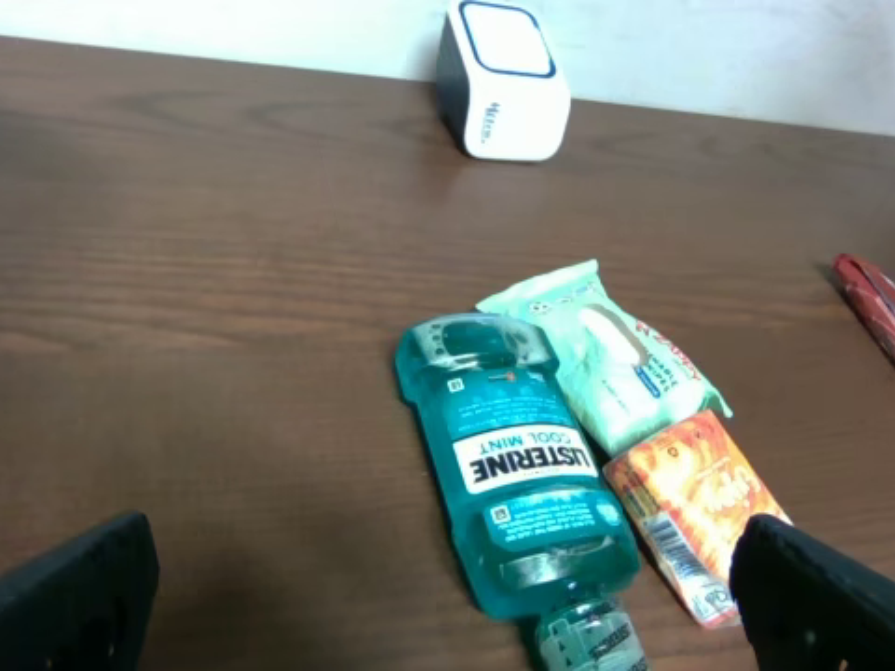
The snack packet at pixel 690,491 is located eighteen centimetres from the end effector's fingertips.
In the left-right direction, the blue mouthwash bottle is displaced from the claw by four centimetres to the right.
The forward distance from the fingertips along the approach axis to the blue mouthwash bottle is nine centimetres.
